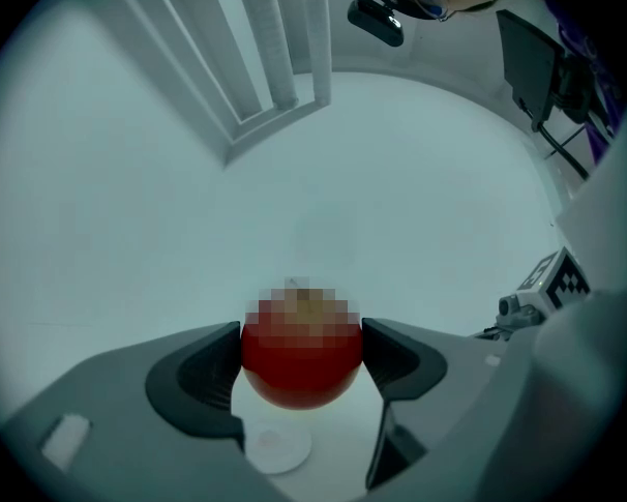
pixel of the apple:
(302,350)
